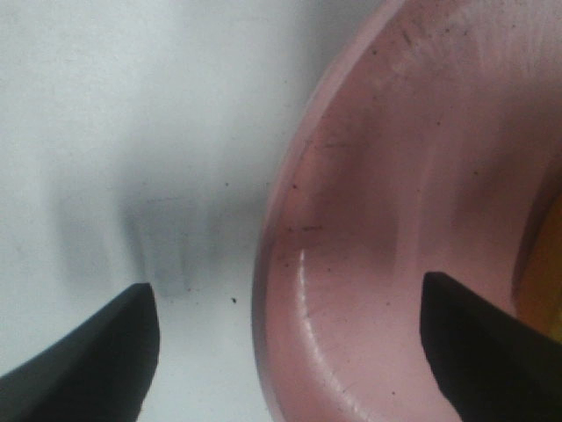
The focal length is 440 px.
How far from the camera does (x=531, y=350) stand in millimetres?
84

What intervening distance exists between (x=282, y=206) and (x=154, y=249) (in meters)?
0.039

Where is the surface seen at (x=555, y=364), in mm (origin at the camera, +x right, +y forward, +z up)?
(49, 79, -30)

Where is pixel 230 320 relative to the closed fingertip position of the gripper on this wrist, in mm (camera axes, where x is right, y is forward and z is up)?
(-16, 17, -8)

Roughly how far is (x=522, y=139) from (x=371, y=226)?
50mm

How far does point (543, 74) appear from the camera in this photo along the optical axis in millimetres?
124

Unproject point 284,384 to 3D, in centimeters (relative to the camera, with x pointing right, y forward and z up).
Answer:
(0.1, 14.5, -6.2)

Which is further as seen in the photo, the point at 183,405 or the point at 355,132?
the point at 183,405

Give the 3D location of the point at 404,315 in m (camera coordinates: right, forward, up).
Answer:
(0.041, 0.145, -0.040)

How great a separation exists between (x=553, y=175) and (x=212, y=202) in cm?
10.3

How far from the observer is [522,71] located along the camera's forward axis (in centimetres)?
12.3

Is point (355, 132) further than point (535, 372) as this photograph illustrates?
Yes

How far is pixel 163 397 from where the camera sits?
144mm

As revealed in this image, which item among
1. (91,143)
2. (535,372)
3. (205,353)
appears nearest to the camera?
(535,372)

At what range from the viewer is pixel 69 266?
124mm

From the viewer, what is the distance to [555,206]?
0.137 meters

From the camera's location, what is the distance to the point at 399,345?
0.488 feet

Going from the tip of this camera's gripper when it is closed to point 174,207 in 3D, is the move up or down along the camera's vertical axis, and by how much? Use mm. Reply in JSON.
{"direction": "up", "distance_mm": 28}

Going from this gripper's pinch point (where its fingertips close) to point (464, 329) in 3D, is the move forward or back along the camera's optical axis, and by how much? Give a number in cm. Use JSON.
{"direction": "back", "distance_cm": 2.3}

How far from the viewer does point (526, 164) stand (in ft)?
0.434

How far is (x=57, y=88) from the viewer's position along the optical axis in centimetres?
10.7

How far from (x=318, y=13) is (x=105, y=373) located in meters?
0.099

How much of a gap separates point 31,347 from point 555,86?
0.468 feet

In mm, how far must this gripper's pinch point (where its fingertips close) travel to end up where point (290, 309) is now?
17

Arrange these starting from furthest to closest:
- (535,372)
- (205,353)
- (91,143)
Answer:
1. (205,353)
2. (91,143)
3. (535,372)
